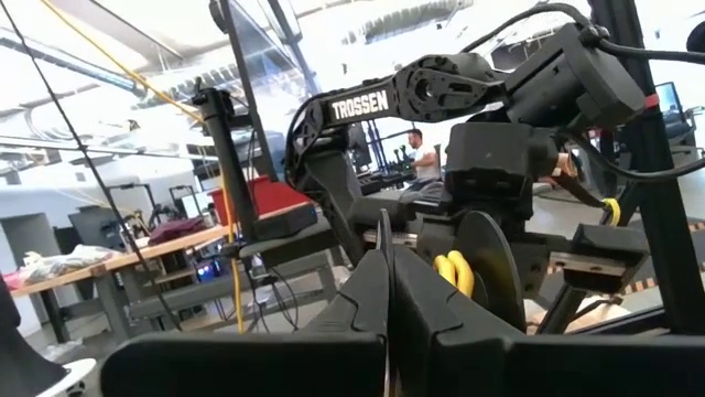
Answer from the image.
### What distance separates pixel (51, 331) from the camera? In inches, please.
114 in

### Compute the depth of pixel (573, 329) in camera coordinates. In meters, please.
0.53 m

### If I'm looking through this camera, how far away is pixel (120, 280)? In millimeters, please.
2190 mm

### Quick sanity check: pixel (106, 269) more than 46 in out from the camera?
Yes

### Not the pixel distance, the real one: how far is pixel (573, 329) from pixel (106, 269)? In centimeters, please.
239 cm

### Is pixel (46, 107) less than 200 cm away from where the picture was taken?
No

